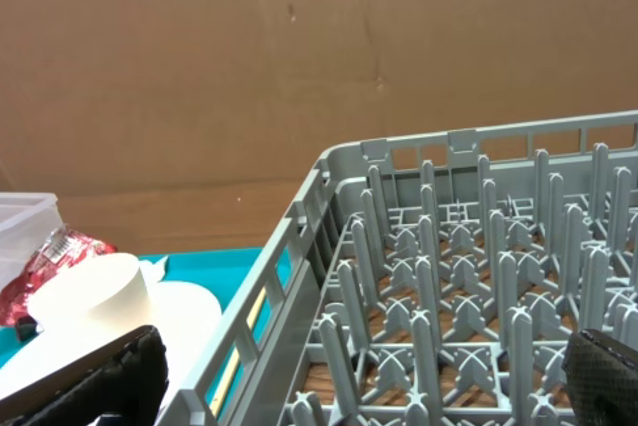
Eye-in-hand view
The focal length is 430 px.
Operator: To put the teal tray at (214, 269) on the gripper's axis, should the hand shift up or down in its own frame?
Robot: Go down.
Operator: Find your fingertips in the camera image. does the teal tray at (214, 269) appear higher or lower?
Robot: In the camera image, the teal tray at (214, 269) appears higher than the fingertips.
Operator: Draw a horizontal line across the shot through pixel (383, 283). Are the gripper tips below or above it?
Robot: In the shot, the gripper tips are below pixel (383, 283).
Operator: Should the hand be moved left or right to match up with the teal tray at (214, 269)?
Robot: Pretty sure it's left.
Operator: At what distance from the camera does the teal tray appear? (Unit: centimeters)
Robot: Approximately 47.2 cm.
